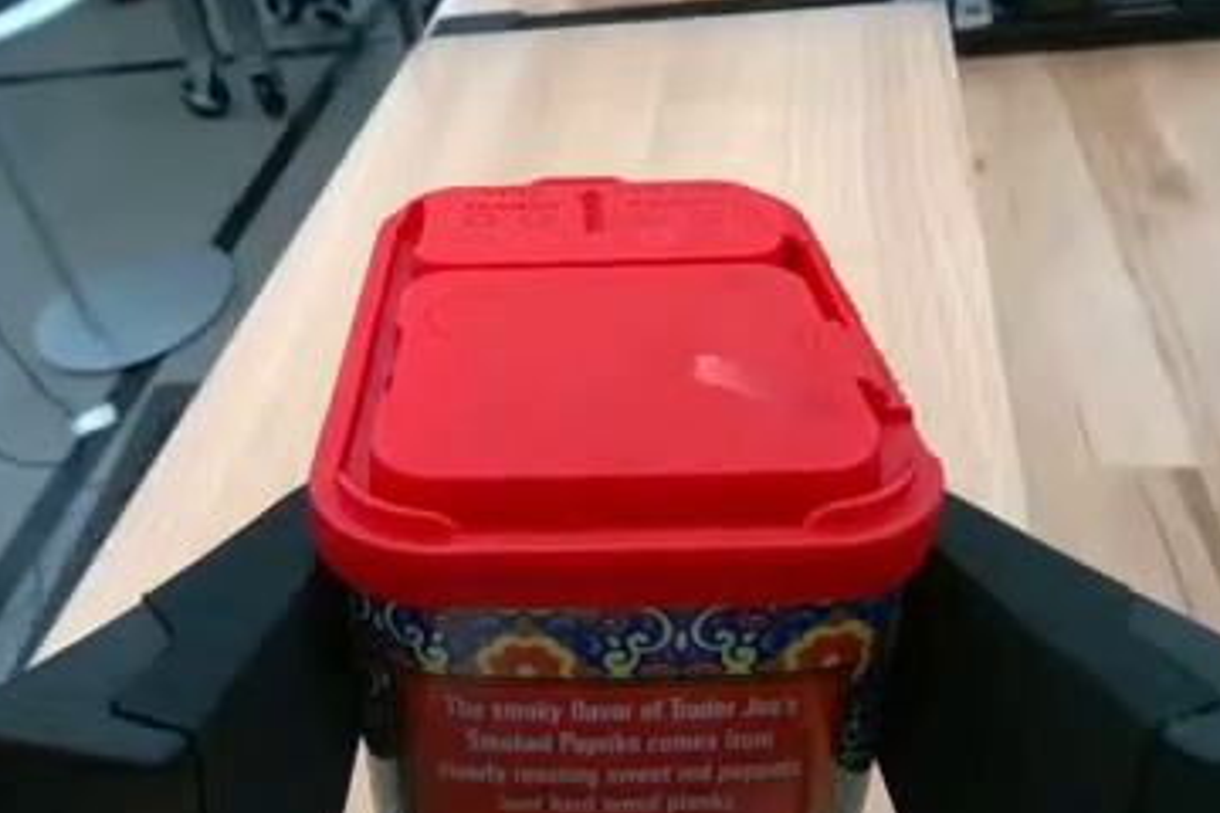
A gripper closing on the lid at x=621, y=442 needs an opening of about 4.3 cm.
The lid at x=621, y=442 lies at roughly 7.9 cm from the camera.
